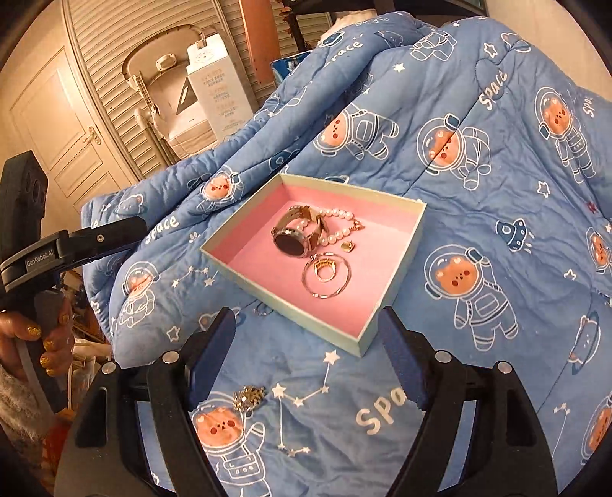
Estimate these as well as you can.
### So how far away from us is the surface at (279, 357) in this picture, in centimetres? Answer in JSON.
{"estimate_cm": 19.5}

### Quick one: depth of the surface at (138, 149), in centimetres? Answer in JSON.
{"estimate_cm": 106.3}

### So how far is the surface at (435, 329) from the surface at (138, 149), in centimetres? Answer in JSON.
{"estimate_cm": 157.0}

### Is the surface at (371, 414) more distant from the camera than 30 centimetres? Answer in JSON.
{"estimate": false}

